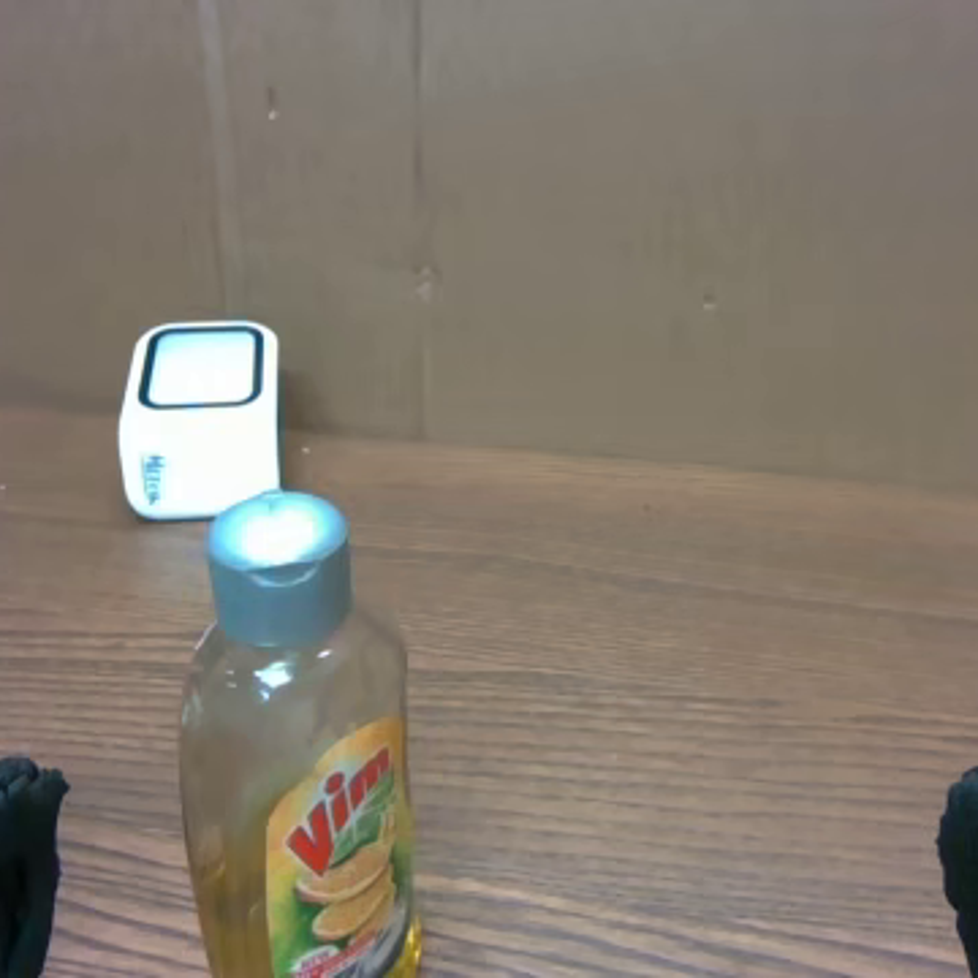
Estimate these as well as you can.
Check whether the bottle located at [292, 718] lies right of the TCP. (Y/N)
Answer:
N
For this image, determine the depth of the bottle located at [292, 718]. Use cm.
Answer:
19.8 cm
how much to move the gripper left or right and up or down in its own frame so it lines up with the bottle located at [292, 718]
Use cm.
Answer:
left: 5.2 cm / down: 5.9 cm
